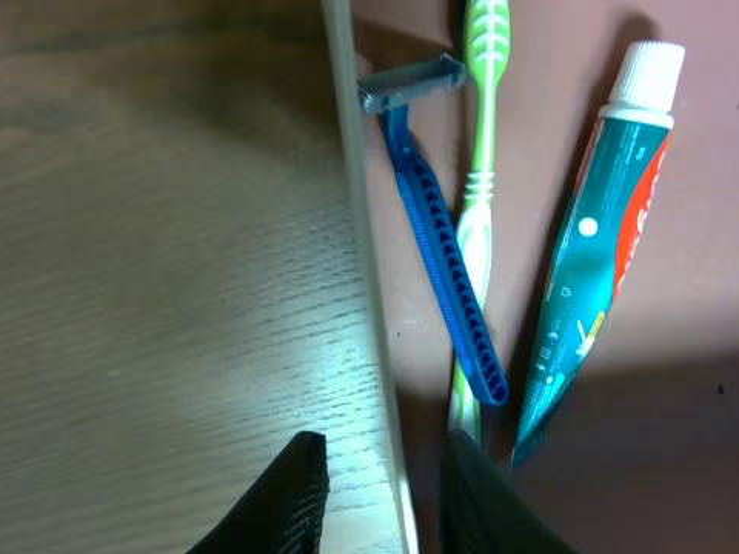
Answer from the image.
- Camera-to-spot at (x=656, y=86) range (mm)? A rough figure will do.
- around 148 mm
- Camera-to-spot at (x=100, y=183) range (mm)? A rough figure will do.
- around 161 mm
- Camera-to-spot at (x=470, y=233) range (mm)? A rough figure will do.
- around 163 mm
